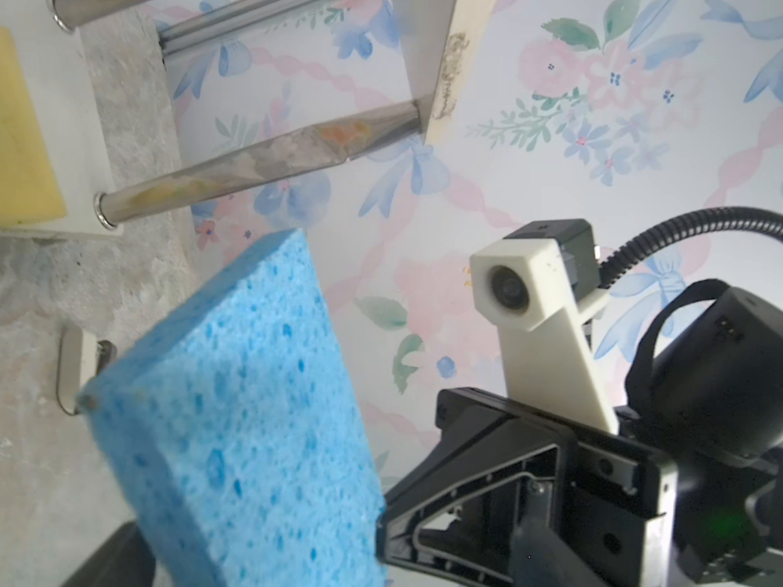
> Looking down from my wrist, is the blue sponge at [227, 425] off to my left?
yes
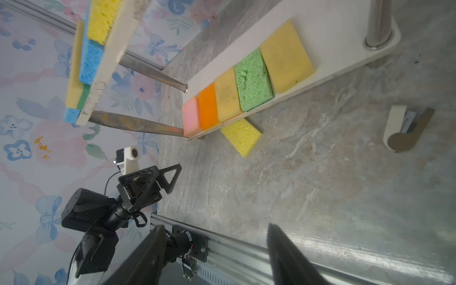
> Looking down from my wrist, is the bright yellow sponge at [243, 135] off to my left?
no
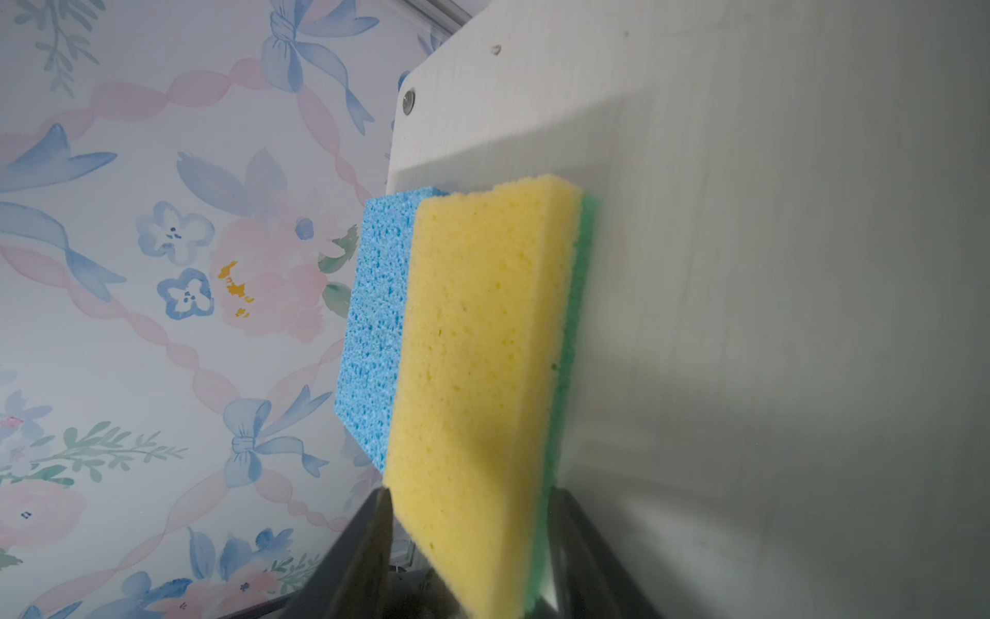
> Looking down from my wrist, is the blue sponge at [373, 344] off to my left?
yes
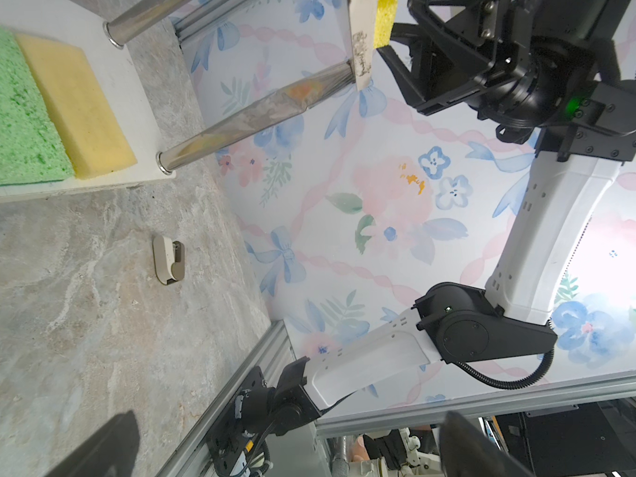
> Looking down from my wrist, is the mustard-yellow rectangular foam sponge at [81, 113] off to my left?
yes
